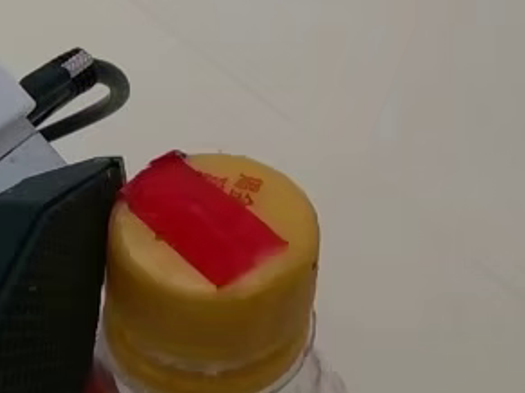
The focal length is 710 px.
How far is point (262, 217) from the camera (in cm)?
9.3
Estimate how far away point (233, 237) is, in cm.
9.0
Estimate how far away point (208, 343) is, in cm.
8.8
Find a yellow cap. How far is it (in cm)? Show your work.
Location: (197, 341)
Edges: (108, 271), (313, 286)
Apparent span = √((313 − 108)² + (286 − 271)²) = 206 px
True span ≈ 2.6 cm
Distance from the camera = focal length × true span ÷ apparent span = 710 × 2.6 ÷ 206 = 9.0 cm
